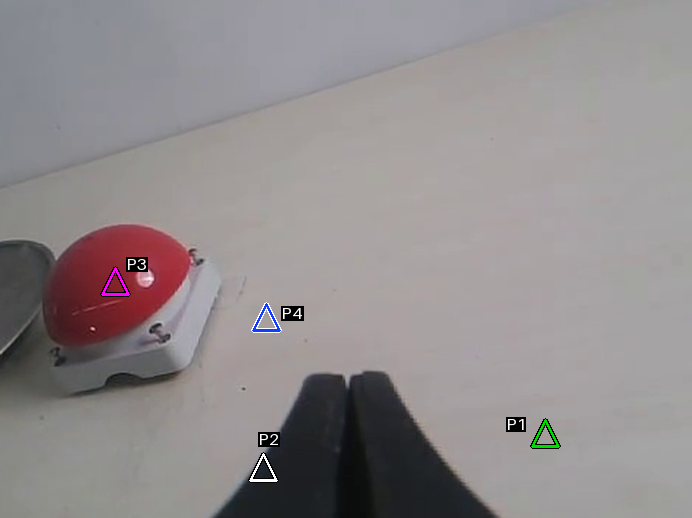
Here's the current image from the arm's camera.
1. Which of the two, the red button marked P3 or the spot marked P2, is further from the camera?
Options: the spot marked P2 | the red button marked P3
the red button marked P3
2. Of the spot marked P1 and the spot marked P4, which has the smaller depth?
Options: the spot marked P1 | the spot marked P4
the spot marked P1
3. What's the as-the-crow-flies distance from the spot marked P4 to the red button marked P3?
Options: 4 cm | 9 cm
9 cm
